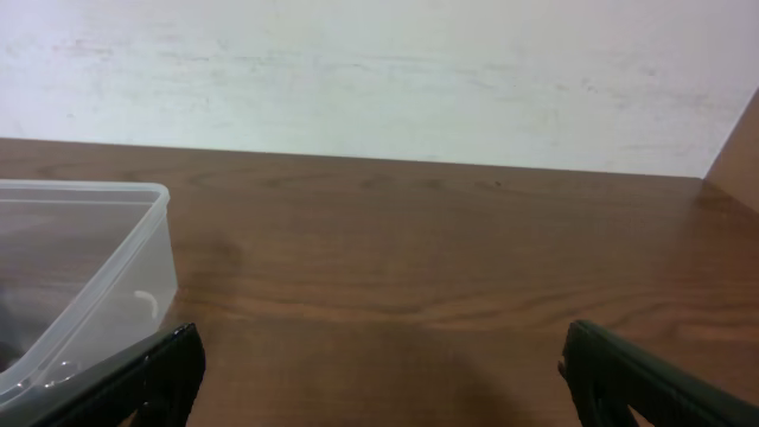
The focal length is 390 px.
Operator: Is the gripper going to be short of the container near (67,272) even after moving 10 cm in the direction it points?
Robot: yes
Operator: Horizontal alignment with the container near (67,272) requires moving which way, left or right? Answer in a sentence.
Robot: To line up with the container near (67,272), the gripper must shift left.
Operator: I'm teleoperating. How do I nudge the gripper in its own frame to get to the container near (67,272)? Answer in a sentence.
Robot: Move the gripper 28.6 cm to the left, 12.5 cm down and 22.2 cm forward.
